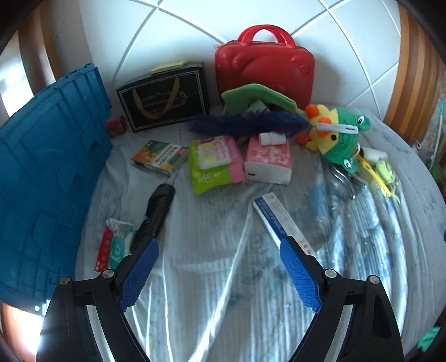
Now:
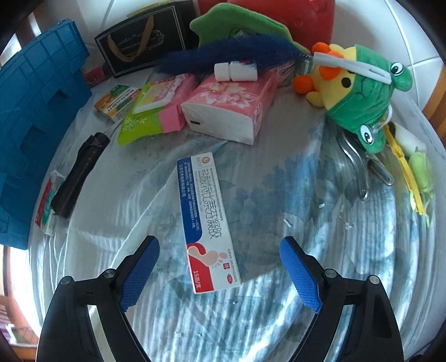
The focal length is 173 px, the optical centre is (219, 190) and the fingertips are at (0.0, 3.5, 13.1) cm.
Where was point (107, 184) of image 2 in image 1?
[192, 224]
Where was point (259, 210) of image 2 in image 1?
[304, 219]
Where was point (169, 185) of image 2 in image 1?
[250, 216]
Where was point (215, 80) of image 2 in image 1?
[260, 144]
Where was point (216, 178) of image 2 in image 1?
[282, 205]
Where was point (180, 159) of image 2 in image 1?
[256, 198]
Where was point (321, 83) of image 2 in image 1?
[317, 138]
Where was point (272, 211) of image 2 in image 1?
[310, 217]
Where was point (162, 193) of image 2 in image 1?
[248, 221]
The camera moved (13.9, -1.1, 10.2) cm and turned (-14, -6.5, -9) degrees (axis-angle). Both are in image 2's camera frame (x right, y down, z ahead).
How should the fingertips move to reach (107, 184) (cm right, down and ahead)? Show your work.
Same point in image 1: (192, 224)
Lens distortion: too large to triangulate
Depth by eye: about 20.5 cm
Right of the camera: about -15.7 cm
Down from the camera: about -0.9 cm
Offset = (right, down, depth) - fingertips = (-15.7, -0.9, 20.5) - (0.0, 3.5, 13.1) = (-15.7, -4.4, 7.4) cm
Between the fingers? no
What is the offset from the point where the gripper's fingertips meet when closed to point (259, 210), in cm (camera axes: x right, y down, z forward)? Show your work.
Same point in image 1: (304, 219)
Lens distortion: too large to triangulate
Depth by eye: about 16.7 cm
Right of the camera: about 4.0 cm
Down from the camera: about 2.0 cm
Offset = (right, down, depth) - fingertips = (4.0, 2.0, 16.7) - (0.0, 3.5, 13.1) = (4.0, -1.5, 3.6) cm
Between the fingers? no
